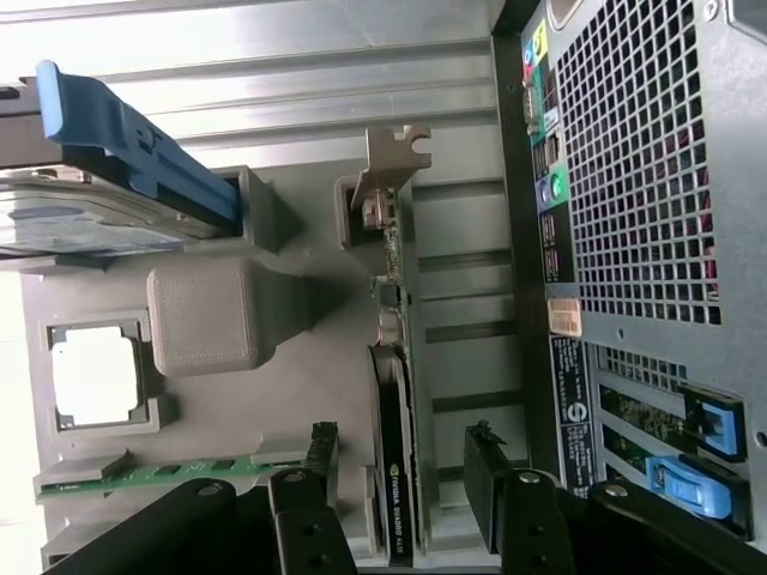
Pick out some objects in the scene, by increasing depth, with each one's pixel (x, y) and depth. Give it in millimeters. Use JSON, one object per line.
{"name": "gray plastic block", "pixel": [228, 314], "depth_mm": 119}
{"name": "hard drive", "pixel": [64, 210], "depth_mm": 141}
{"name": "computer case", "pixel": [633, 138], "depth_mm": 155}
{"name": "gray plastic block", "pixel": [56, 264], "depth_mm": 218}
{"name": "gray plastic block", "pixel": [343, 189], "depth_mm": 220}
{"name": "gray plastic block", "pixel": [98, 467], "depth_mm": 234}
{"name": "gray plastic block", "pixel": [263, 219], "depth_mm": 235}
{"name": "gray plastic block", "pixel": [72, 538], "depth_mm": 240}
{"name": "green RAM stick", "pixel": [157, 474], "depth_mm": 240}
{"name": "gray plastic block", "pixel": [278, 449], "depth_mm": 243}
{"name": "gray plastic block", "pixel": [134, 322], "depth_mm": 244}
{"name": "gray plastic block", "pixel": [162, 410], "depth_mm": 248}

